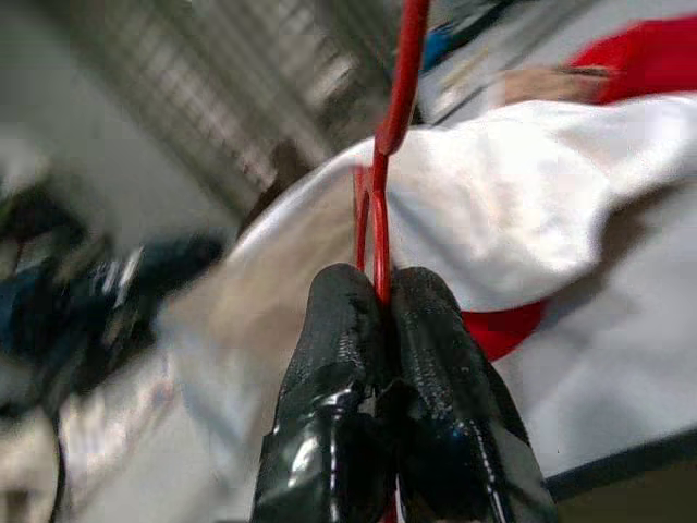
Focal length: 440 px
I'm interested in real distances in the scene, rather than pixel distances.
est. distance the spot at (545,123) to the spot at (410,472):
26.9 cm
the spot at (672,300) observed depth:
20.8 cm
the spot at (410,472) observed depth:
6.2 cm
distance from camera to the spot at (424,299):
7.8 cm
